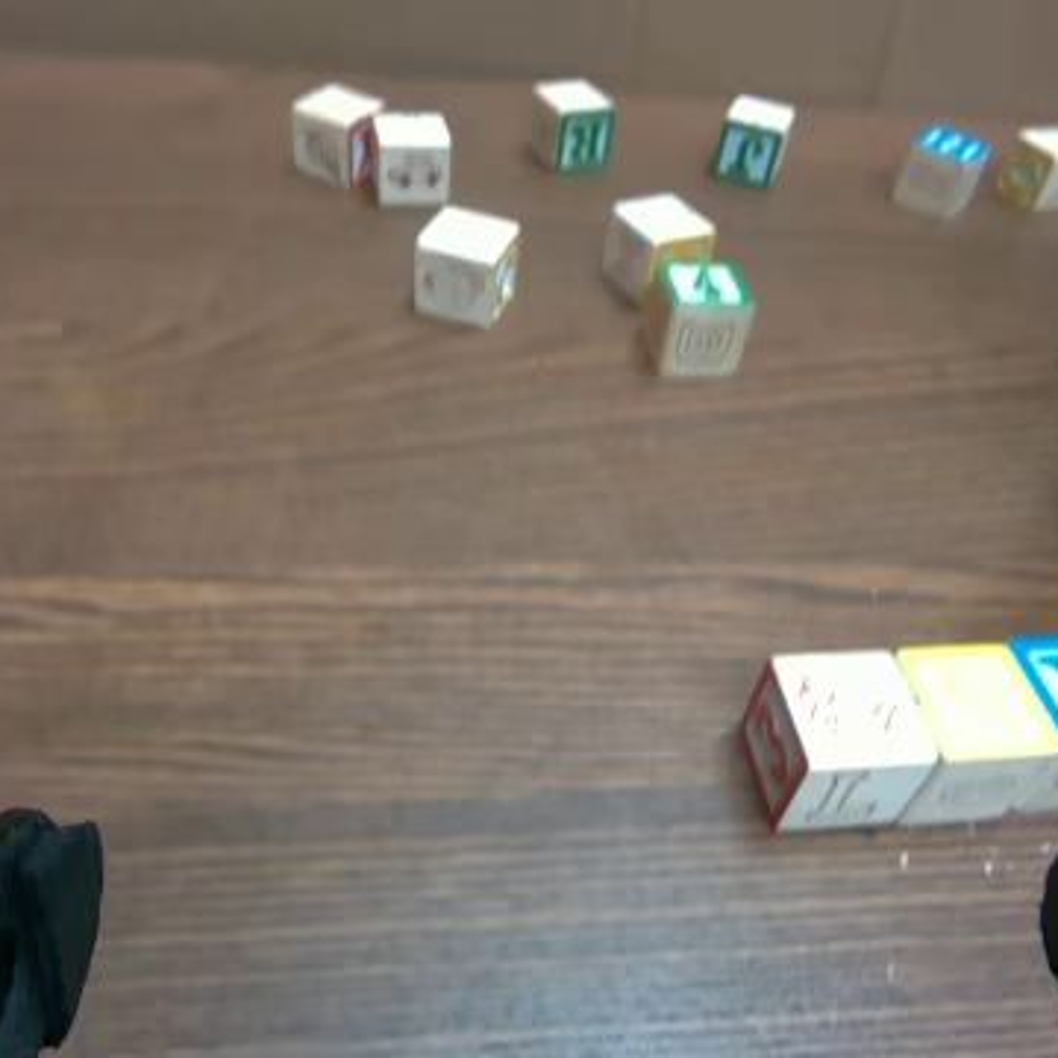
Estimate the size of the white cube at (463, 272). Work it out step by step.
Physical size ~ 3.9 cm
Endpoints: (454, 318), (477, 212)
Size in pixels = sqrt((477 - 454)**2 + (318 - 212)**2) = 108 px
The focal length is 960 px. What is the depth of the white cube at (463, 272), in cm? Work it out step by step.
Distance = focal length * physical size / size in pixels = 960 * 3.9 / 108 = 34.7 cm
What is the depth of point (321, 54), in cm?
52.7
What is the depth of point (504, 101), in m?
0.52
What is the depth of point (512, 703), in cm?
24.0
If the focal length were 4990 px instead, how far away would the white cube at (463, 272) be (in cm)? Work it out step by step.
Distance = focal length * physical size / size in pixels = 4990 * 3.9 / 108 = 180.2 cm
